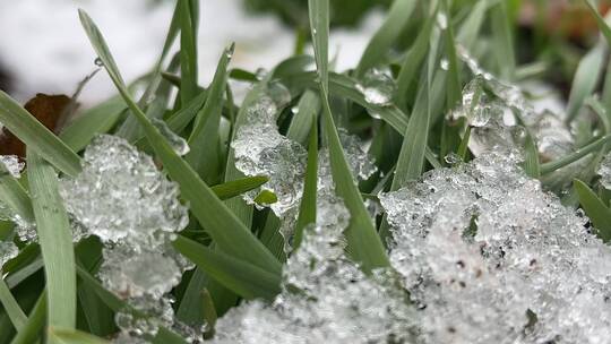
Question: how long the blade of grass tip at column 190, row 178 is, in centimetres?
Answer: Approximately 5.8 cm.

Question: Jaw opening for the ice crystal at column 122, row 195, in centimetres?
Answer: roughly 2.0 cm

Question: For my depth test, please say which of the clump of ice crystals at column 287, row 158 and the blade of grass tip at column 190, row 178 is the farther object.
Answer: The clump of ice crystals is further.

